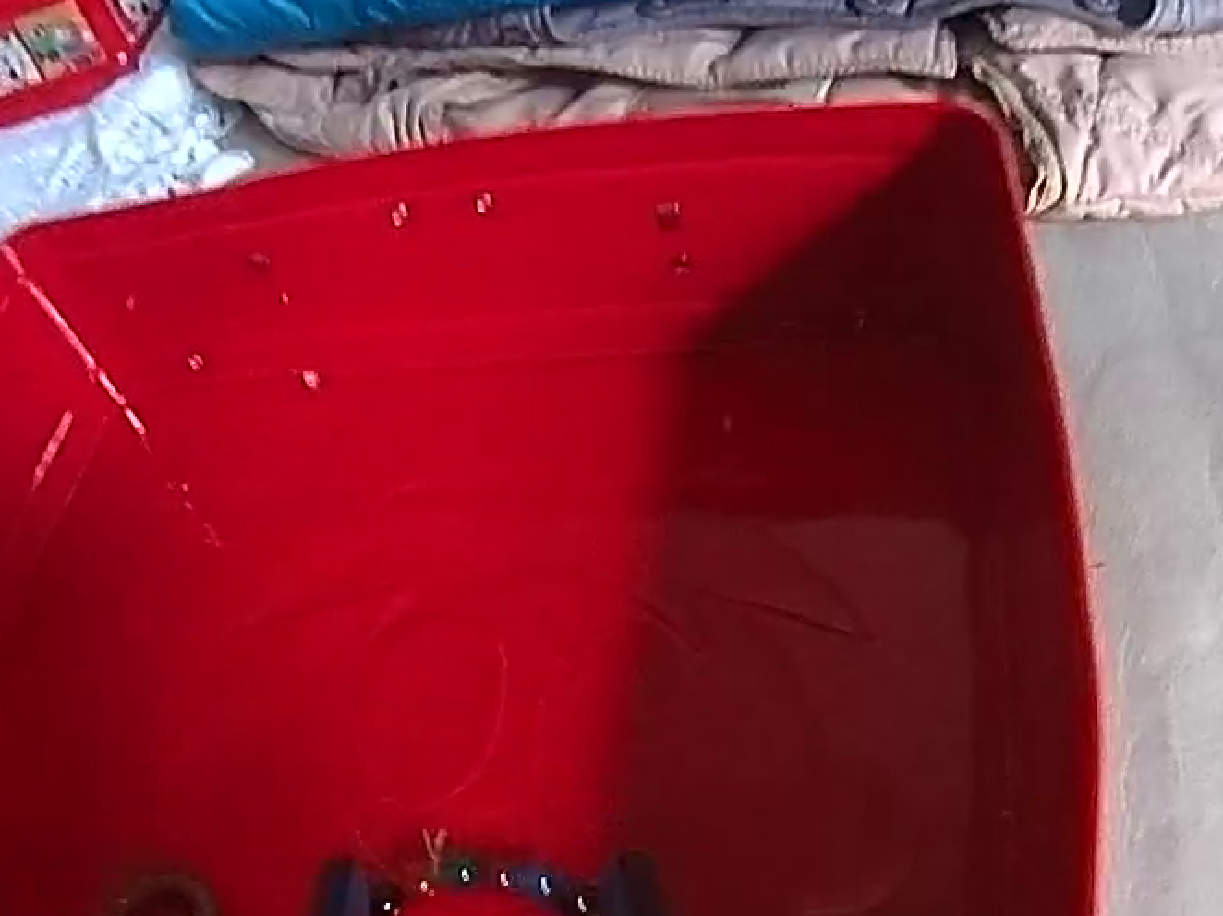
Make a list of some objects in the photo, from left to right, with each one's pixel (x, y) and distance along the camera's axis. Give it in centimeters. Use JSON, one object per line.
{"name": "beige folded garment", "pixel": [353, 113], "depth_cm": 35.5}
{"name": "beige folded garment", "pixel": [734, 60], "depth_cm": 29.5}

